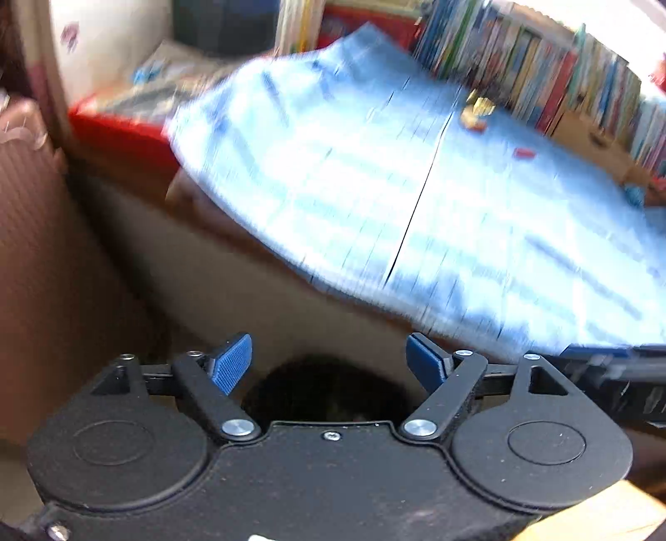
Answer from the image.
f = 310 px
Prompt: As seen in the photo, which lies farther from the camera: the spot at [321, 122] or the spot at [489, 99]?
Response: the spot at [489, 99]

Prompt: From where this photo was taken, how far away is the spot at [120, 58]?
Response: 32.8 centimetres

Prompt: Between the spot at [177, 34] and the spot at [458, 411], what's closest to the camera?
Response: the spot at [458, 411]

